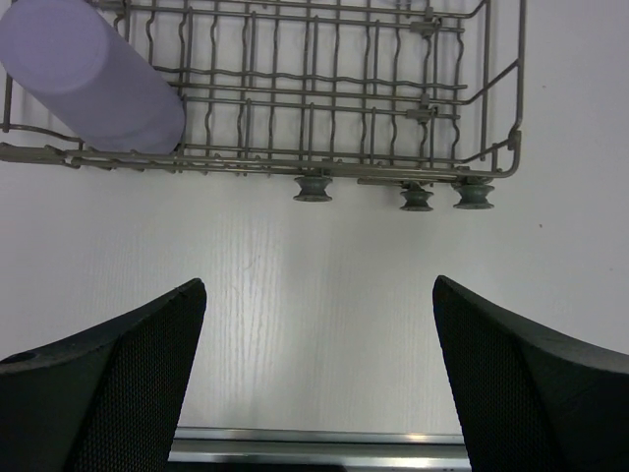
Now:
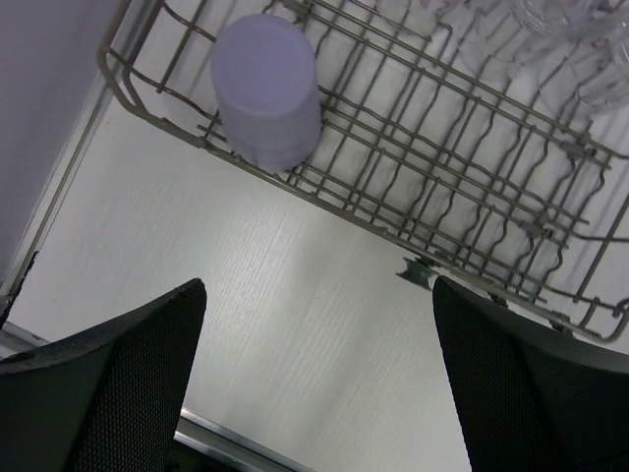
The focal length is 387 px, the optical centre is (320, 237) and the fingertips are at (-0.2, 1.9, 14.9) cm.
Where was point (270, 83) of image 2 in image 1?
[66, 54]
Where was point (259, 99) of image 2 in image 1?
[62, 73]
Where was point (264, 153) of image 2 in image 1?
[123, 141]
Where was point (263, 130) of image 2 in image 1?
[91, 106]
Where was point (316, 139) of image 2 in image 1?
[183, 116]
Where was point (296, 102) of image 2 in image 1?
[99, 63]
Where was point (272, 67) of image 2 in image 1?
[60, 38]
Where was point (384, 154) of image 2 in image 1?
[254, 105]
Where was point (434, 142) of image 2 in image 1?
[295, 73]
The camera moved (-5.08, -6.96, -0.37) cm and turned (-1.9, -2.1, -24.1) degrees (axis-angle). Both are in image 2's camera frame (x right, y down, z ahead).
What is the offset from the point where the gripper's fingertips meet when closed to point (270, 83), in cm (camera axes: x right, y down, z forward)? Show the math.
Same point in image 1: (66, 54)
Lens distortion: small
Without the rotation = (66, 54) rotated by (1.9, 2.1, 24.1) degrees = (179, -44)
Parallax in y = -44 − 83 = -127 px
Pixels from centre = -44 − 237 = -281 px
Depth = (focal length × move down − pixels from centre × move ahead) ÷ parallax = (387 × (-6.96) − (-281) × (-0.37)) ÷ (-127) = (-2693.52 − 103.97) ÷ (-127) = -2797.49 ÷ (-127) = 22.0 cm
Right of the camera = (x − centre x) × depth ÷ focal length = (270 − 320) × 22.0 ÷ 387 = -2.8 cm
Down from the camera = (y − centre y) × depth ÷ focal length = (83 − 237) × 22.0 ÷ 387 = -8.8 cm
From the fingertips = (right, down, depth) − fingertips = (-2.8, -8.8, 22.0) − (-0.2, 1.9, 14.9) = (-2.6, -10.7, 7.1) cm
Is that point where the fingertips would close? no
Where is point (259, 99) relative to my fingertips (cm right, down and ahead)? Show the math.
Same point in image 1: (62, 73)
Lens distortion: small
Without the rotation = (62, 73) rotated by (1.9, 2.1, 24.1) degrees = (168, -27)
Parallax in y = -27 − 99 = -126 px
Pixels from centre = -27 − 237 = -264 px
Depth = (focal length × move down − pixels from centre × move ahead) ÷ parallax = (387 × (-6.96) − (-264) × (-0.37)) ÷ (-126) = (-2693.52 − 97.68) ÷ (-126) = -2791.2 ÷ (-126) = 22.2 cm
Right of the camera = (x − centre x) × depth ÷ focal length = (259 − 320) × 22.2 ÷ 387 = -3.5 cm
Down from the camera = (y − centre y) × depth ÷ focal length = (99 − 237) × 22.2 ÷ 387 = -7.9 cm
From the fingertips = (right, down, depth) − fingertips = (-3.5, -7.9, 22.2) − (-0.2, 1.9, 14.9) = (-3.3, -9.8, 7.3) cm
Is that point where the fingertips would close? no
